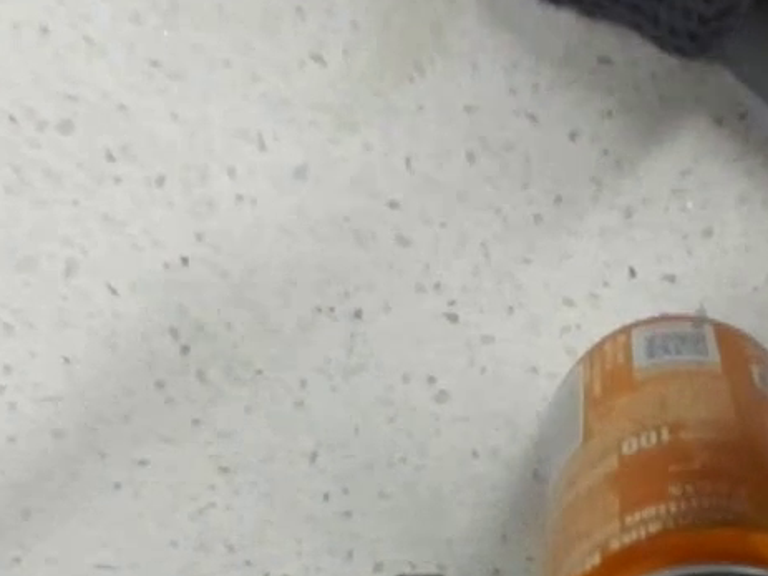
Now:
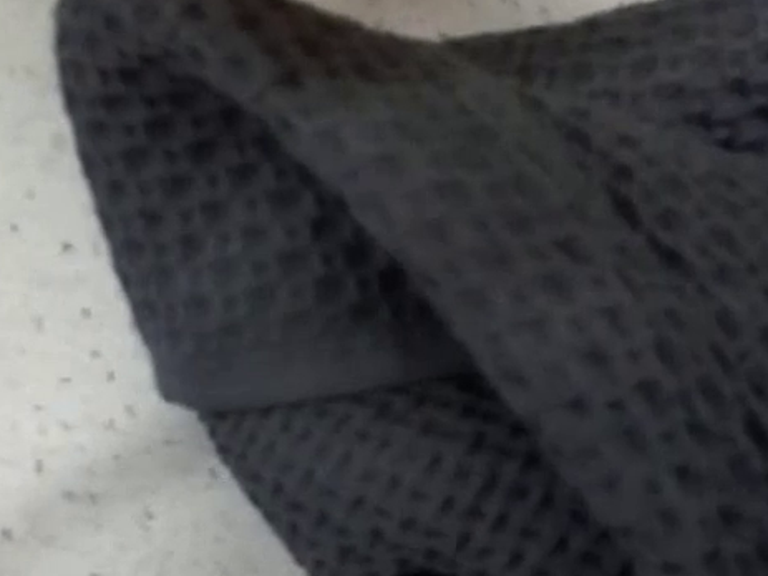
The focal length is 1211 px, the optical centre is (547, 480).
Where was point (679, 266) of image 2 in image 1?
out of view
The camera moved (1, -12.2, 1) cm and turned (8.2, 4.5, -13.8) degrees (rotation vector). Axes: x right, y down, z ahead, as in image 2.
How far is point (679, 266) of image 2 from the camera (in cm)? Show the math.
In image 1: out of view, so can't triangulate
Depth by eye ~ 12.5 cm
